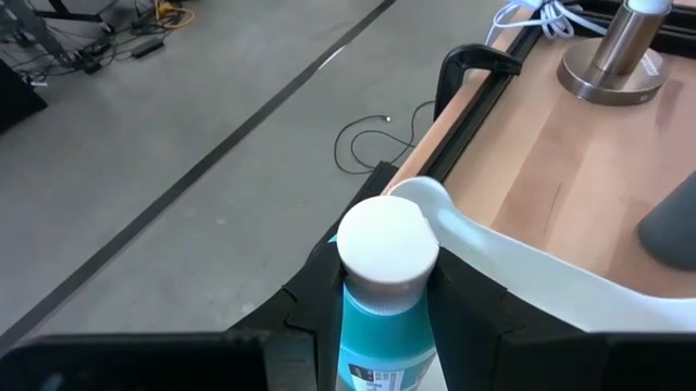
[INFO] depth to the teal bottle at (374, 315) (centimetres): 10
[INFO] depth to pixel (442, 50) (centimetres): 186
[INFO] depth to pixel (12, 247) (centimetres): 138
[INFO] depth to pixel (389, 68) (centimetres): 181
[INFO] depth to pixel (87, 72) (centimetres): 205
